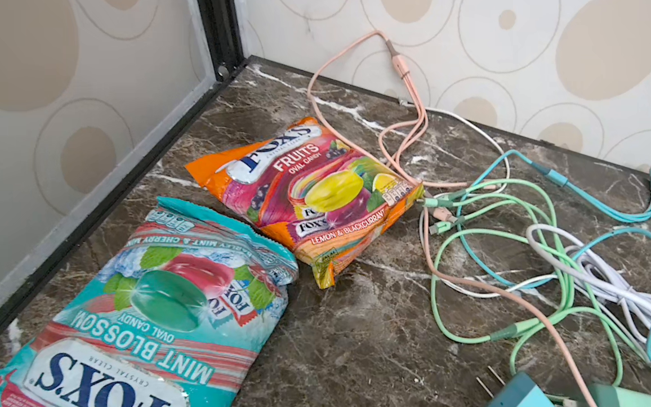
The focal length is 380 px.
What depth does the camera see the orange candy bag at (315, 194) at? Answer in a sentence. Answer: Its depth is about 32.0 centimetres.
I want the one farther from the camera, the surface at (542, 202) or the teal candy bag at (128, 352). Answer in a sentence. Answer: The surface at (542, 202) lies farther out.
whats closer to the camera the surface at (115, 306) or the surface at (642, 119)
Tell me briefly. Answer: The surface at (115, 306).
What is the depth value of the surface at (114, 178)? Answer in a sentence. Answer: It's 43.7 centimetres away.
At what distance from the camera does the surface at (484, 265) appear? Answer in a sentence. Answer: I'd estimate 30.9 centimetres.
